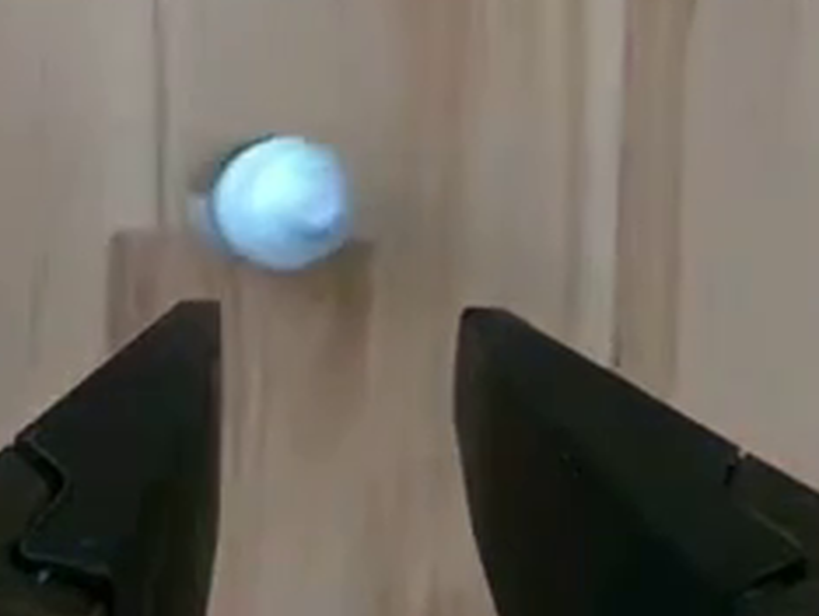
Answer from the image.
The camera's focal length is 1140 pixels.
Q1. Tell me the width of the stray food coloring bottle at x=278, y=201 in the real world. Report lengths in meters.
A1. About 0.024 m across.

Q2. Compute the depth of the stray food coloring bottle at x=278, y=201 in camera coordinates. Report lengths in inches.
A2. Estimated at 6.9 in.

